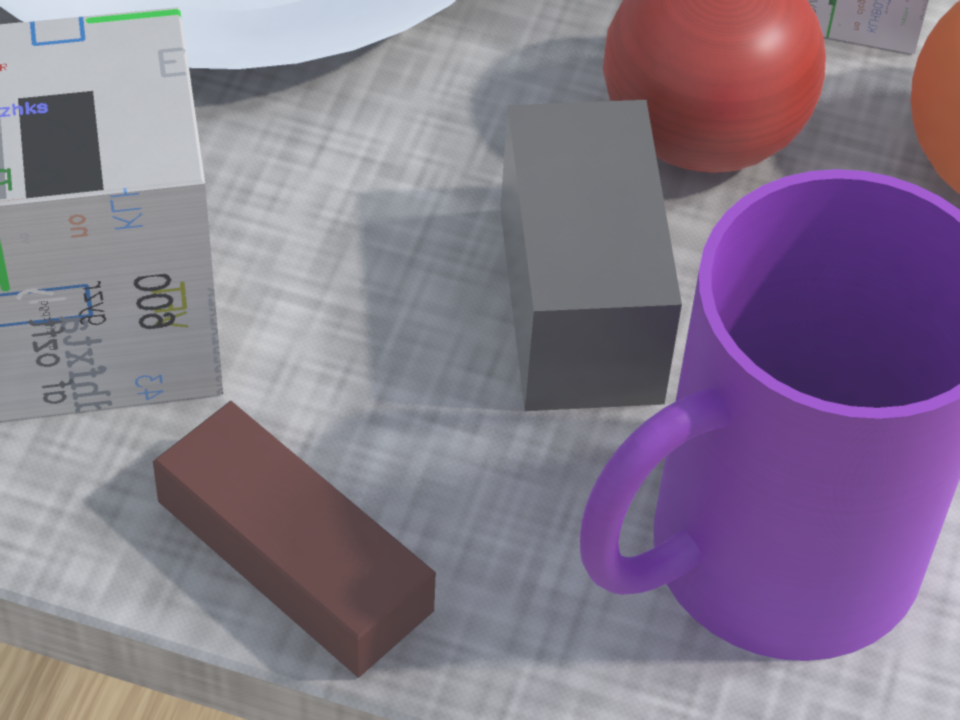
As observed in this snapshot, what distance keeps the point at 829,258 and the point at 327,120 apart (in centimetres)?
20.0

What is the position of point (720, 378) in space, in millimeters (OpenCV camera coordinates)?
(58, 4, 559)

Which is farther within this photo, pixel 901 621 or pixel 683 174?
pixel 683 174

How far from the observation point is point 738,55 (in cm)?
68.7

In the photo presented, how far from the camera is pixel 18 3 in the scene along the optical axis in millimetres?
737

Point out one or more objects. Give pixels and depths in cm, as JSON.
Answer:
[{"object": "block", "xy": [295, 537], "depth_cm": 62.3}]

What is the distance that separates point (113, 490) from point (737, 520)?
0.18 metres

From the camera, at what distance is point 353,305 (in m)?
0.70

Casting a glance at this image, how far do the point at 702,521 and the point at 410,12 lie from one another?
0.725ft

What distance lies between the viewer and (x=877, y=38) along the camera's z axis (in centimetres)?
76.7

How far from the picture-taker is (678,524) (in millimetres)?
619

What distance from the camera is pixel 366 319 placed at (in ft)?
2.28

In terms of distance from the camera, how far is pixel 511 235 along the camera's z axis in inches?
27.23

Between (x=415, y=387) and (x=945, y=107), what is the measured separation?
17.9 centimetres

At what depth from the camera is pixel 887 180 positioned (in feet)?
1.92

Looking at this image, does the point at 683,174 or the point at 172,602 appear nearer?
the point at 172,602

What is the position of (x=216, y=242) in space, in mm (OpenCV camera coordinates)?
(-80, -36, 711)

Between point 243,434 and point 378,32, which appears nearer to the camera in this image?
point 243,434
